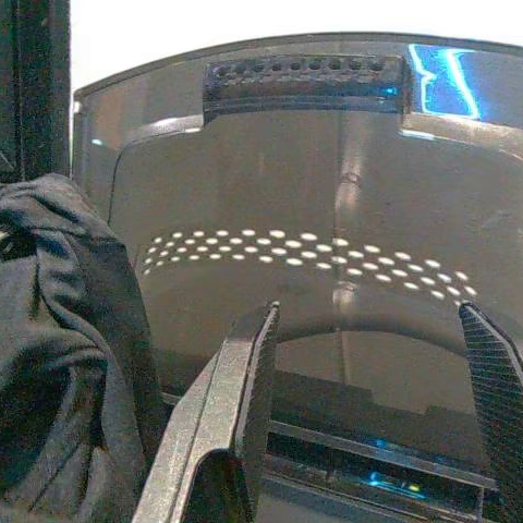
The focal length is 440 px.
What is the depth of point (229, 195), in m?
0.33
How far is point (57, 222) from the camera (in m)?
0.19
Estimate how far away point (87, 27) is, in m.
0.54
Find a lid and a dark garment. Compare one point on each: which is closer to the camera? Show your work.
Lid: at (372, 182), depth ≈ 28.9 cm
Dark garment: at (69, 405), depth ≈ 15.4 cm
Comparison: 15.4 < 28.9
Closer: dark garment
